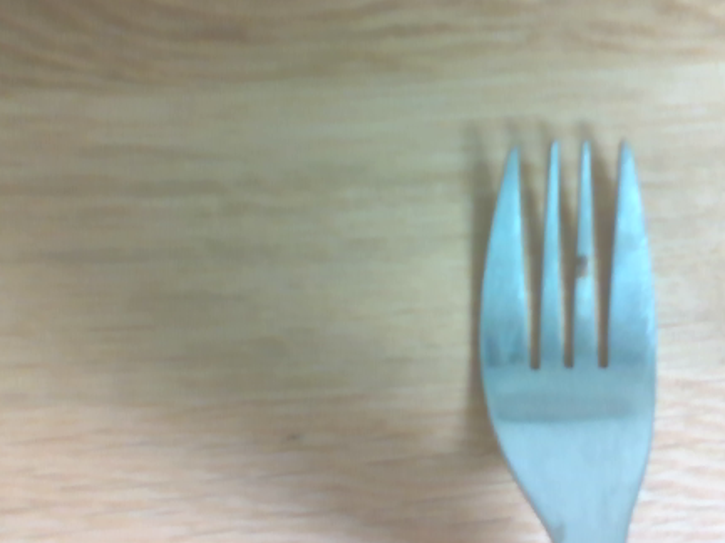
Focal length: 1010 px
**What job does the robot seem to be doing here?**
It may be about to pick up the fork, though no gripper is in view and no action is plain to see.

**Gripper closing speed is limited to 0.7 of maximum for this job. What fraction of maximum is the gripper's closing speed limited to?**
0.7 of maximum.

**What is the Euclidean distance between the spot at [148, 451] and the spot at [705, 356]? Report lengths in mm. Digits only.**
91

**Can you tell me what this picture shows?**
It shows a slightly blurry, four-pronged metal fork lying on a light wooden surface, with its handle cut off by the bottom edge of the picture.

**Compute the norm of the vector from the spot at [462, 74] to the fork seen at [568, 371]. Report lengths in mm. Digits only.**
50

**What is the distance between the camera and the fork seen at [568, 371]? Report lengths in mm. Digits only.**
156

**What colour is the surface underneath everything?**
It is a light tan wood colour.

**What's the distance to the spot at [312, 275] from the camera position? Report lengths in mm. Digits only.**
165

